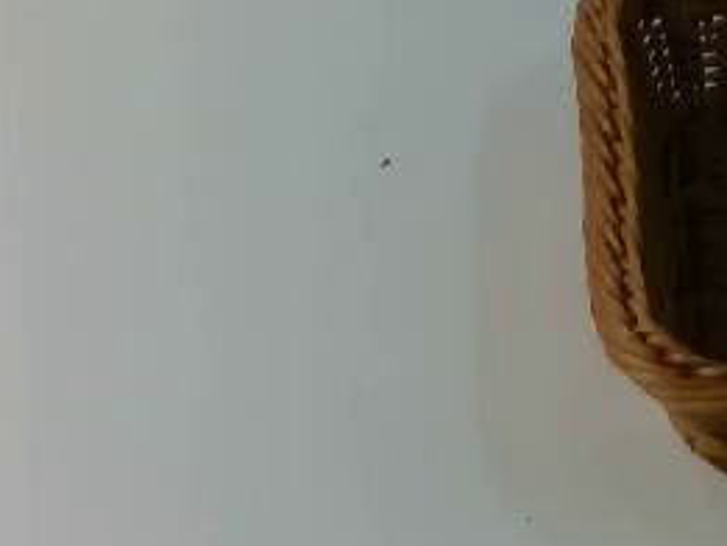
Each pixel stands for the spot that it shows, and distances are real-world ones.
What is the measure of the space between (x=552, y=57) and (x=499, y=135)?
4.7cm

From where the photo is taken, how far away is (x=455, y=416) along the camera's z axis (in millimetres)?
504

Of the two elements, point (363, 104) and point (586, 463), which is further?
point (363, 104)

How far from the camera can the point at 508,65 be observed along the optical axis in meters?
0.621

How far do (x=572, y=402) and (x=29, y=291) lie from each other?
0.179 meters

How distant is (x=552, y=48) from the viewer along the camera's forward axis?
0.626 metres

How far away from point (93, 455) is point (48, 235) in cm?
9.8

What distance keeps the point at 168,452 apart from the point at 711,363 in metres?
0.163

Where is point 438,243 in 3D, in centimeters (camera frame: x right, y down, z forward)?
(2.5, -1.0, 55.7)

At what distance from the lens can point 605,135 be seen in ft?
1.667

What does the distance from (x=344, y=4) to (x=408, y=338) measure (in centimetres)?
17.5

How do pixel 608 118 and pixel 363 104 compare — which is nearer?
pixel 608 118

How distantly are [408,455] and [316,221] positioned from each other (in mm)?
106

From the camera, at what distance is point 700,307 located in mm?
521

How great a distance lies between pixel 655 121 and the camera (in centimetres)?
56.2

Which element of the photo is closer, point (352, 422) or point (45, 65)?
point (352, 422)

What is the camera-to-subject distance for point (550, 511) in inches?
18.82

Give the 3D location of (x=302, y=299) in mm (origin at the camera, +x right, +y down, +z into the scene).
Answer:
(-19, 8, 542)

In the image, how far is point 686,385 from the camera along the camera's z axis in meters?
0.430

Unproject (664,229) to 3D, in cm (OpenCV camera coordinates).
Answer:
(9.3, -1.3, 52.5)

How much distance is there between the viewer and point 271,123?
1.982ft
